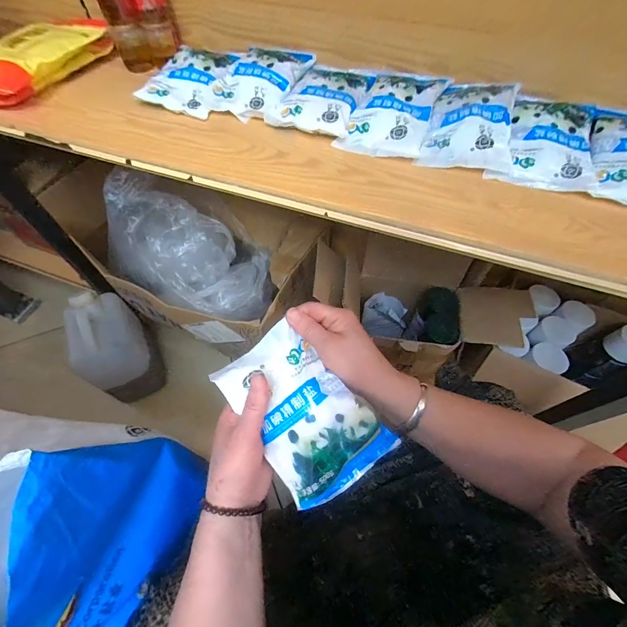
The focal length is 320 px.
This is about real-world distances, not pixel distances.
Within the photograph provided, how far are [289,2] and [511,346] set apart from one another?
0.666 meters

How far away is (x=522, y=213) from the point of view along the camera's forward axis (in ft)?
1.197

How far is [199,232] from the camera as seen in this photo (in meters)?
0.676

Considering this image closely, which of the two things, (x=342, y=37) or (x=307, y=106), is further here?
(x=342, y=37)

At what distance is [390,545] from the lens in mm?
551

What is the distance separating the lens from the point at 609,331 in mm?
621

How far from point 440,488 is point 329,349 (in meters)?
0.291

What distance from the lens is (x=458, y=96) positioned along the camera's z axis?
43.9 centimetres

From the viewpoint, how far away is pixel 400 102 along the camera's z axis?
0.432 meters

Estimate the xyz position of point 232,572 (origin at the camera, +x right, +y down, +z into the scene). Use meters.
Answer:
(-0.066, 0.210, 0.260)

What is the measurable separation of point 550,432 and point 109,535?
450mm

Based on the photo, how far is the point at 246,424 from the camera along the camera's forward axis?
0.282 metres

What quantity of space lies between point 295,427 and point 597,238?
378 millimetres

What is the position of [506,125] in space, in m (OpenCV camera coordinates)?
(0.240, -0.234, 0.399)

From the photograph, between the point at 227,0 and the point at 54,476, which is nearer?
the point at 54,476

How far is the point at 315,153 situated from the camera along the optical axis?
1.384 feet

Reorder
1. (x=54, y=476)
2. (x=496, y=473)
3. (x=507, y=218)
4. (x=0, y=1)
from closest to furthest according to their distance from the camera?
(x=54, y=476) < (x=496, y=473) < (x=507, y=218) < (x=0, y=1)

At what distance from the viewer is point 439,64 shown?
0.481 meters

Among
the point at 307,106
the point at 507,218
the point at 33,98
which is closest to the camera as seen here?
the point at 507,218

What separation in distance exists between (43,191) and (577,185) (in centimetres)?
101.2

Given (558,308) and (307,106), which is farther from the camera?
(558,308)

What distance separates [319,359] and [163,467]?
0.795 ft

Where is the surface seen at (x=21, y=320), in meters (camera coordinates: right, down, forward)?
(-0.920, 0.021, 1.008)
